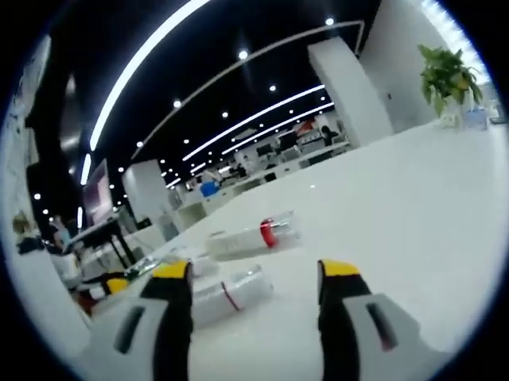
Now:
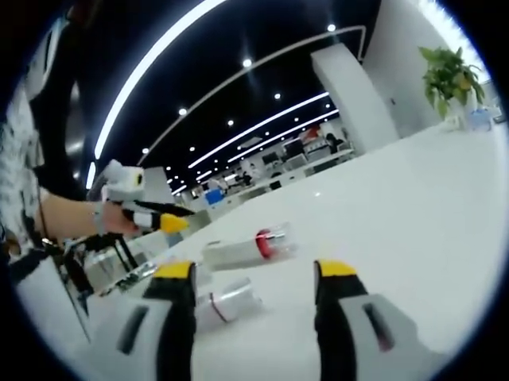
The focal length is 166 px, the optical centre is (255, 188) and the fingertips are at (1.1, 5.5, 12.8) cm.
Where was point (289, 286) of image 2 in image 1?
[296, 272]
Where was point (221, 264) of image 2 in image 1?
[226, 254]
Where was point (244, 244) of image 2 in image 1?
[249, 234]
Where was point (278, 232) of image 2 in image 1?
[282, 221]
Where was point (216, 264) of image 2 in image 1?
[221, 254]
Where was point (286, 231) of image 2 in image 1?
[290, 220]
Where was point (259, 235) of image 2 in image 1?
[264, 224]
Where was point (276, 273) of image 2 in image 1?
[281, 261]
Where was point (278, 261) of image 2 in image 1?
[283, 250]
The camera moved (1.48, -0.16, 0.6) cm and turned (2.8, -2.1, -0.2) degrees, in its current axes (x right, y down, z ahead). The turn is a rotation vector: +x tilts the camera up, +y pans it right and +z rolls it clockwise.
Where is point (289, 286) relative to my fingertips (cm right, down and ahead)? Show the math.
In image 1: (296, 272)
Lens distortion: significant, but it mostly cancels in the depth
Without the rotation = (296, 272) rotated by (-2.8, 2.1, 0.2) degrees = (303, 284)
Disparity in x = 303 - 289 = 14 px
Pixels from centre = 303 - 255 = 48 px
Depth = (focal length · move right - pixels from centre · move ahead) / disparity = (166 · 1.48 - 48 · 0.6) / 14 = (245.68 - 28.8) / 14 = 216.88 / 14 = 15.5 cm
Right of the camera ≈ 3.8 cm
Down from the camera ≈ 10.6 cm
From the fingertips = (right, down, depth) - fingertips = (3.8, 10.6, 15.5) - (1.1, 5.5, 12.8) = (2.7, 5.1, 2.7) cm
Is that point where the fingertips would close? no
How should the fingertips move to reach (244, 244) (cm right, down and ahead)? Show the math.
In image 1: (249, 234)
Lens distortion: small
Without the rotation = (249, 234) rotated by (-2.8, 2.1, 0.2) degrees = (255, 243)
Disparity in x = 255 - 244 = 11 px
Pixels from centre = 255 - 255 = 0 px
Depth = (focal length · move right - pixels from centre · move ahead) / disparity = (166 · 1.48 - 0 · 0.6) / 11 = (245.68 - 0) / 11 = 245.68 / 11 = 22.3 cm
Right of the camera ≈ -1.5 cm
Down from the camera ≈ 7.9 cm
From the fingertips = (right, down, depth) - fingertips = (-1.5, 7.9, 22.3) - (1.1, 5.5, 12.8) = (-2.6, 2.4, 9.5) cm
Is that point where the fingertips would close? no
